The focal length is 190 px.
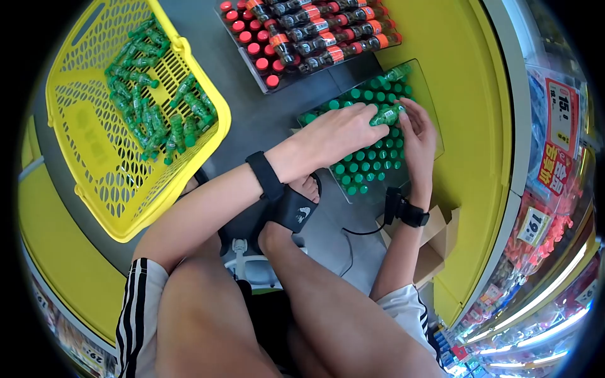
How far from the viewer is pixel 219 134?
0.187 m

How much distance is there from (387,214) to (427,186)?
98 millimetres

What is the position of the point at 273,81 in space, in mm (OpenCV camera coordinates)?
(-69, -203, 292)

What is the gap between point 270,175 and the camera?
0.743ft

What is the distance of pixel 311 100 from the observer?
44.5cm

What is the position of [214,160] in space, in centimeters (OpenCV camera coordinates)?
(-24.8, -9.1, 43.8)

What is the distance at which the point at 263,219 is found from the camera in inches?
20.06

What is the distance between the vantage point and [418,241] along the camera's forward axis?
31.4 centimetres

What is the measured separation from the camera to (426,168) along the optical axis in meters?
0.285

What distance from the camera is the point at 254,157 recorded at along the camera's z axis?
9.19 inches

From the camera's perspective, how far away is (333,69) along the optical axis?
16.08 inches

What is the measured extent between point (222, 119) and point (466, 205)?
2.069ft

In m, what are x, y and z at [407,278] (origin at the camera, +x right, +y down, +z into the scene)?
(0.180, 0.157, 0.317)

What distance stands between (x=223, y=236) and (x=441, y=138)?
2.080 feet

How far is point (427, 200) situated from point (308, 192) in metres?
0.287

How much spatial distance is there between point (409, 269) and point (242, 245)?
424 millimetres

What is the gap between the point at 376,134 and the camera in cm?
24.4

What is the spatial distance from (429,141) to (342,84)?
274mm
